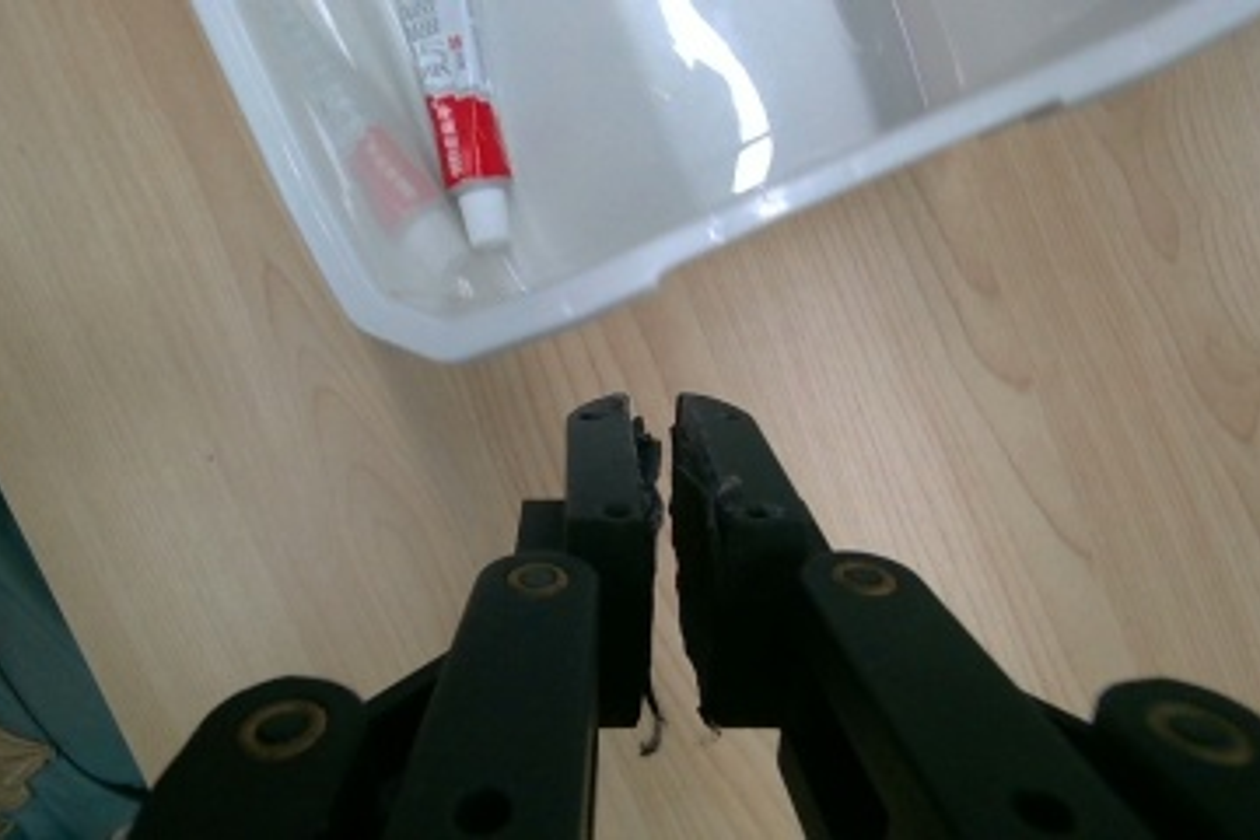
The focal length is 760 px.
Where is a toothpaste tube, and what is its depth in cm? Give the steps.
Pixel: (453, 124)
Opposite edges: (431, 128), (496, 112)
Apparent span = √((496 - 431)² + (128 - 112)²) = 67 px
Real span ≈ 2.0 cm
Depth = focal length × real span / apparent span = 760 × 2.0 / 67 = 22.7 cm
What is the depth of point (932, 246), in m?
0.251
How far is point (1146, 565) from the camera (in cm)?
26.1
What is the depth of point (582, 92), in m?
0.248
